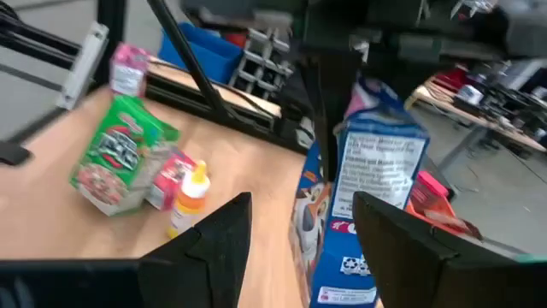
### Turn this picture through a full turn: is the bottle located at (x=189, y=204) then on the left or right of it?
Left

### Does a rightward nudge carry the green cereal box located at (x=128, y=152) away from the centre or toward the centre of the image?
Toward the centre

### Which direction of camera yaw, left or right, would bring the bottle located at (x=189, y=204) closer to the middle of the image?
Left

